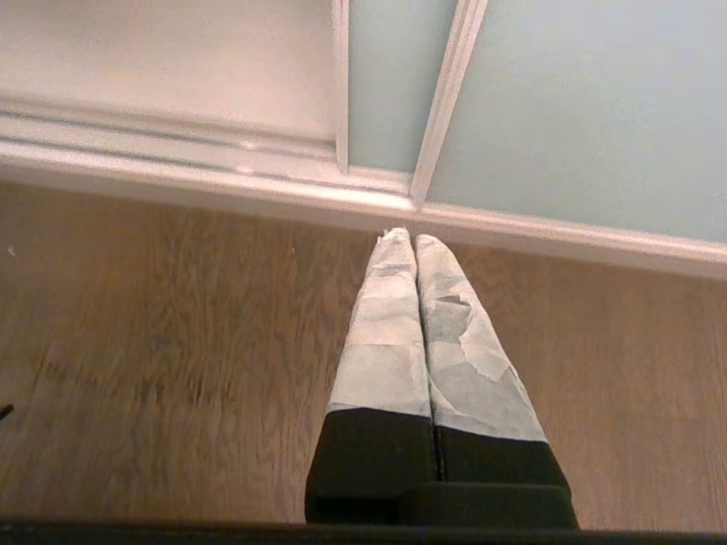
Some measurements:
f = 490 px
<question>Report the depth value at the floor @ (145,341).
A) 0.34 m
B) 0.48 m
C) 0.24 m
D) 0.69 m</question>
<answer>D</answer>
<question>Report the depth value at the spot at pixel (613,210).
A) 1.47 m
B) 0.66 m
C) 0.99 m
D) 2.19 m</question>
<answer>B</answer>
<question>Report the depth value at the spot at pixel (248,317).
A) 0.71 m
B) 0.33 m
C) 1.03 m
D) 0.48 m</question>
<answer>A</answer>
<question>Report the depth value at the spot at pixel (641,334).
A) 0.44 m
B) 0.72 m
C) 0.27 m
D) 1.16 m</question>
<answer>B</answer>
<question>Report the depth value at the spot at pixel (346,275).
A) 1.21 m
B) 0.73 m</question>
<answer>B</answer>
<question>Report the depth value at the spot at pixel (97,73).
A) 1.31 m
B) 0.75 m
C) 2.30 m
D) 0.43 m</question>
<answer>B</answer>
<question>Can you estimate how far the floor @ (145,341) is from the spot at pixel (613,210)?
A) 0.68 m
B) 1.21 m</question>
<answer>A</answer>
